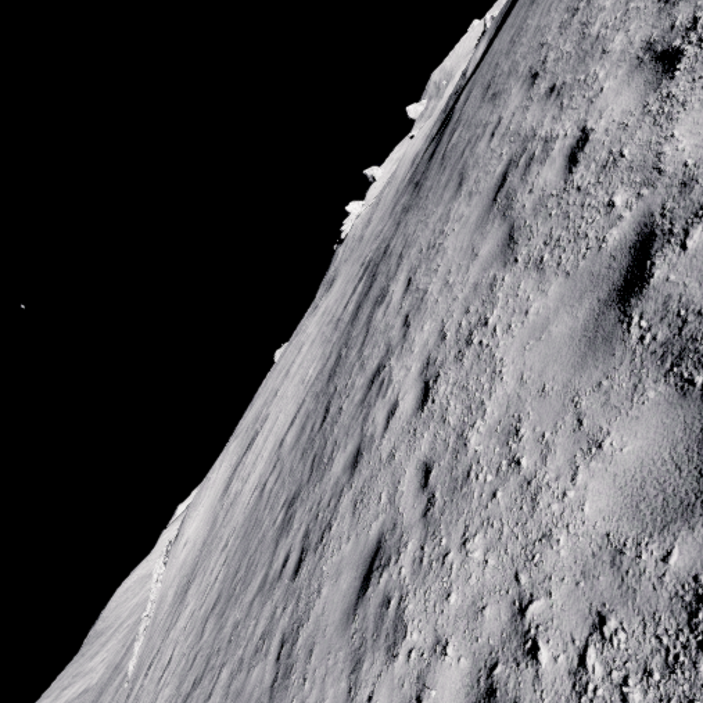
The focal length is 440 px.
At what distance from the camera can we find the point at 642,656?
1.93 meters

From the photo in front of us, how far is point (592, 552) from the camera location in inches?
95.9

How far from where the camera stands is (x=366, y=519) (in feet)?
18.9

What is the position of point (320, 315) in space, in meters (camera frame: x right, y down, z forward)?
(-2.18, -2.59, 33.70)

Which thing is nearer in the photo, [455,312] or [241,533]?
[455,312]

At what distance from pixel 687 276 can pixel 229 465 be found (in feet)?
106

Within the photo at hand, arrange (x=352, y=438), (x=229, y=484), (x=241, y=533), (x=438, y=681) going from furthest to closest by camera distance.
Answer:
1. (x=229, y=484)
2. (x=241, y=533)
3. (x=352, y=438)
4. (x=438, y=681)

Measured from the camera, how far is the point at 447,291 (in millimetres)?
6917

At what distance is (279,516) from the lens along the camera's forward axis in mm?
10962

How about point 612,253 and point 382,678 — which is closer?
point 612,253

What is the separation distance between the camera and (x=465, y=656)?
2.98 meters

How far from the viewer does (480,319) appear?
5.32 meters

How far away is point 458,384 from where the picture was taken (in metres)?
5.07

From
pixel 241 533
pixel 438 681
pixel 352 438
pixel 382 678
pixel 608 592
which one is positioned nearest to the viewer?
pixel 608 592

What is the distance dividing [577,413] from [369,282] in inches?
496

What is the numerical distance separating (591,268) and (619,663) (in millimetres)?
2904

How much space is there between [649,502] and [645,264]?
1.76m

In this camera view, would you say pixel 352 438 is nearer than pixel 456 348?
No

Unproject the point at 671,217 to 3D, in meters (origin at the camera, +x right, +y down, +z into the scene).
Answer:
(2.28, -0.95, 3.09)

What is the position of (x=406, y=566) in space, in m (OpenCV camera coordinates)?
(0.56, 2.16, 4.27)

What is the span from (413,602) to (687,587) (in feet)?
8.25

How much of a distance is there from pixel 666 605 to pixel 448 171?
10.9 metres

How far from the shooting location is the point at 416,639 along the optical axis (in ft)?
11.7
